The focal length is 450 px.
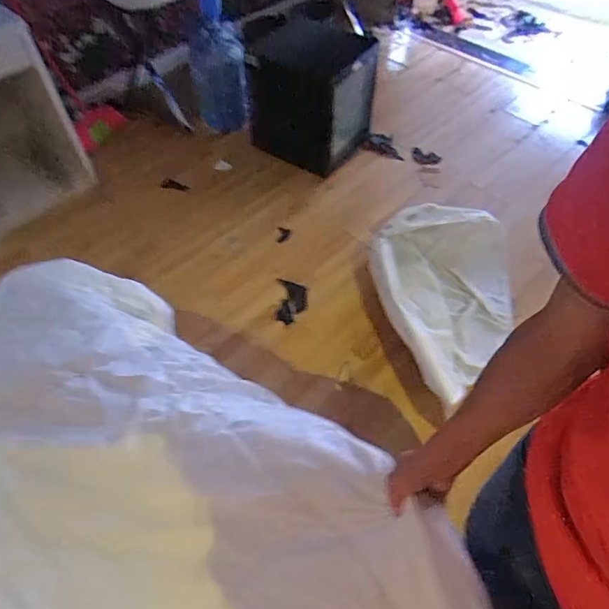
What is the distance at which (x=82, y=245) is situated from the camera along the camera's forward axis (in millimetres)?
2017

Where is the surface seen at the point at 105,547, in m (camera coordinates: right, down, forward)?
(-0.319, 0.388, 0.708)

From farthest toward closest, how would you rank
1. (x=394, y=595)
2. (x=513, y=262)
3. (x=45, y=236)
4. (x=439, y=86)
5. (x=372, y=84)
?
(x=439, y=86) > (x=372, y=84) > (x=45, y=236) > (x=513, y=262) > (x=394, y=595)

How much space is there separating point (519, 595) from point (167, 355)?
2.369ft

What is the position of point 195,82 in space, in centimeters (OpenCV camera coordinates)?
(-46.8, -95.3, 190.3)

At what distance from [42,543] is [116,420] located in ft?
0.701

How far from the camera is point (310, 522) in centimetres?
68.3

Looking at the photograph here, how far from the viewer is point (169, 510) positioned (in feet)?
2.360

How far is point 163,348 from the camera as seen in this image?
0.973m

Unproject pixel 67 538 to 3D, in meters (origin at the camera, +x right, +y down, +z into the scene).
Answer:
(-0.384, 0.379, 0.716)

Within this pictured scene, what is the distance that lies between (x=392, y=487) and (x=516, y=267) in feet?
4.243

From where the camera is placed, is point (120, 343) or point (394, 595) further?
point (120, 343)

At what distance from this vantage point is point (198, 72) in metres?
1.852

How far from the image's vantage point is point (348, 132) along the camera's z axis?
7.268 feet

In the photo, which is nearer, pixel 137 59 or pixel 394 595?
pixel 394 595

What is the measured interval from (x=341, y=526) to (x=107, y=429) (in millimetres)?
430

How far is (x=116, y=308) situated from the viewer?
1.023m

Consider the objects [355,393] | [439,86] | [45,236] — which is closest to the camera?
[355,393]

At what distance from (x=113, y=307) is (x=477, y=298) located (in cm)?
122.3

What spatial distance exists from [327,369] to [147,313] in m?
0.643

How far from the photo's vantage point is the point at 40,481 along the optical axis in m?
0.750

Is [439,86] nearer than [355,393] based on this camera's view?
No

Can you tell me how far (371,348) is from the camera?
1534mm
